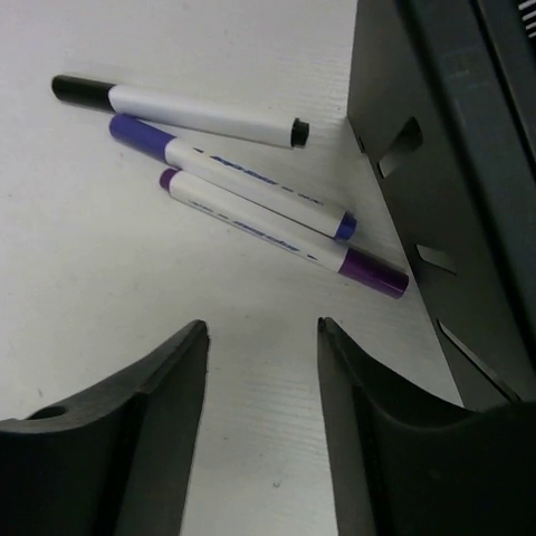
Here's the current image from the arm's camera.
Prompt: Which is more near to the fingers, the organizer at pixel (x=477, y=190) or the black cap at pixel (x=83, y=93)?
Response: the organizer

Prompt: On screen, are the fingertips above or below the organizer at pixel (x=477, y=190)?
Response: below

